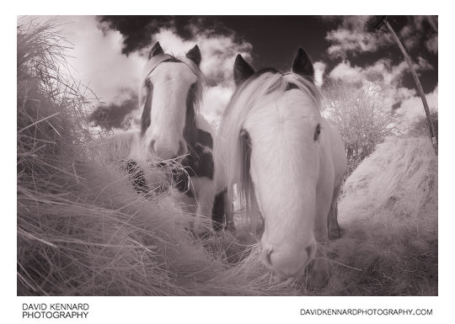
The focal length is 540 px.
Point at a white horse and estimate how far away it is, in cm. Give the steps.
Location: (283, 163)
Endpoints: (264, 69), (302, 276)
Size in the image = √((302 − 264)² + (276 − 69)²) = 210 px
True size ≈ 58.0 cm
Distance = focal length × true size / size in the image = 540 × 58.0 / 210 = 149.1 cm
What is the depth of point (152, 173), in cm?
173.9
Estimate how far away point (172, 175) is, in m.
1.728
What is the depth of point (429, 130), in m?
1.822
